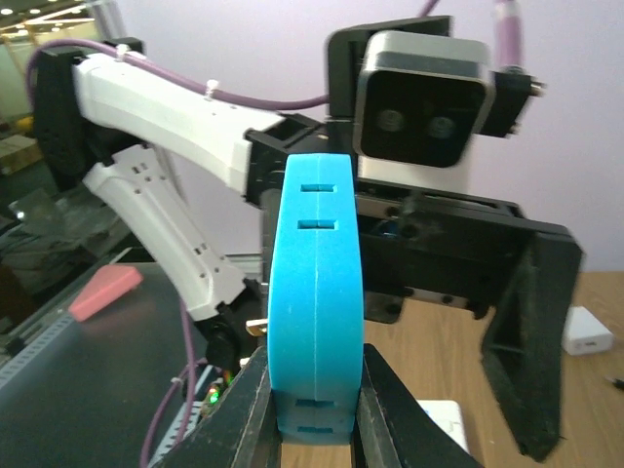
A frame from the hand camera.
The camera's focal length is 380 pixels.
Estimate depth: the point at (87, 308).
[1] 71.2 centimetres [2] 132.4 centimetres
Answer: 1
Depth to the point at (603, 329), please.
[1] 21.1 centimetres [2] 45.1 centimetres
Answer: 2
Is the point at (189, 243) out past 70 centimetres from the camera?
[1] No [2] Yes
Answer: 1
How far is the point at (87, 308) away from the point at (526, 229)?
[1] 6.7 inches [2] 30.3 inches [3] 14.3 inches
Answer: 2
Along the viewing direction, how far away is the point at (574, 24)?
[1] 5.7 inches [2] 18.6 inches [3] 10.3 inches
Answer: 2
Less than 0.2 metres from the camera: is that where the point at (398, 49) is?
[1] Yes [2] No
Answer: 1
